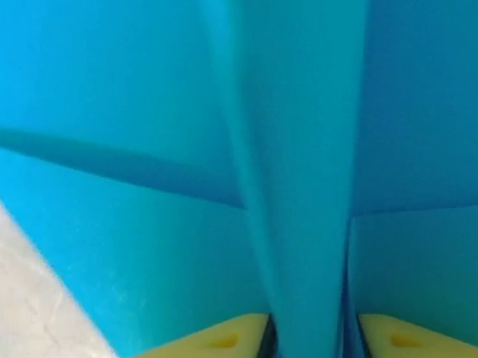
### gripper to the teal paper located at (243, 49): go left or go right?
left

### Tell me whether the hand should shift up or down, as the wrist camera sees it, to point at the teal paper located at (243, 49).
up

